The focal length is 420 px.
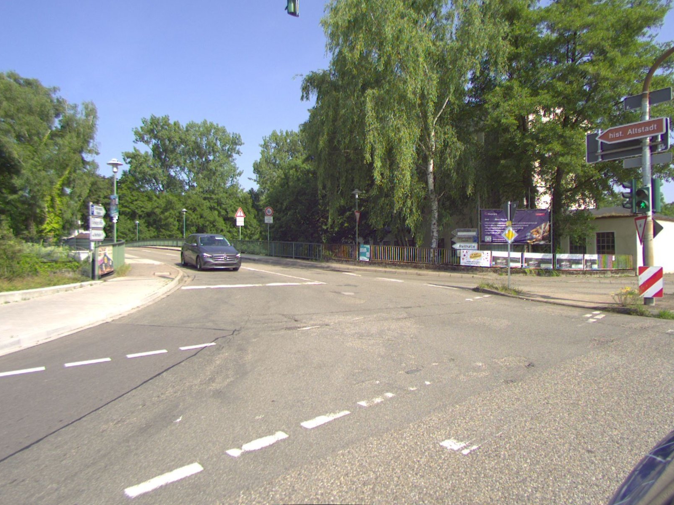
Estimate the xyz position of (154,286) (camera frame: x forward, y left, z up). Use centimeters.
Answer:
(1103, 489, -88)

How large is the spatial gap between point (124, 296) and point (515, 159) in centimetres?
1715

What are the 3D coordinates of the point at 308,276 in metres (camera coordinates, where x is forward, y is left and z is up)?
(16.34, 1.11, -0.89)

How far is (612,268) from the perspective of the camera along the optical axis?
25458mm

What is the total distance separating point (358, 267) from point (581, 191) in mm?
12488

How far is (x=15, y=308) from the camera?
779 centimetres

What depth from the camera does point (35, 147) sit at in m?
34.5

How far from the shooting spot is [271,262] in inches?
924

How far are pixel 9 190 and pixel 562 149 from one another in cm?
4434

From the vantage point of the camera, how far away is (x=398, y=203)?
77.0ft

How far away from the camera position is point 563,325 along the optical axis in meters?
8.43

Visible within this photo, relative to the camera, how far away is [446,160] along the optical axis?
862 inches

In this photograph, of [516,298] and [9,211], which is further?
[9,211]

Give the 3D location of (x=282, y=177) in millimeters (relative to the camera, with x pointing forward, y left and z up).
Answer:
(34324, 4539, 5946)

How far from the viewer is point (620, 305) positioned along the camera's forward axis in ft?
34.4

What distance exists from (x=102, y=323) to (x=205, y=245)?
35.1ft

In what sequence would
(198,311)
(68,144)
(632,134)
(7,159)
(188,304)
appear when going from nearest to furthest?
(198,311), (188,304), (632,134), (7,159), (68,144)

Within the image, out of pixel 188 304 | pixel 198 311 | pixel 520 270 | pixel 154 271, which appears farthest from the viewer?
pixel 520 270

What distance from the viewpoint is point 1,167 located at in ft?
132

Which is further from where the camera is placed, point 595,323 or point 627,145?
point 627,145

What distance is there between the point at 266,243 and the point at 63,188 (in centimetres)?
2206

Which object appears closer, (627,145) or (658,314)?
(658,314)

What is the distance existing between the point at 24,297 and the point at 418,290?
403 inches
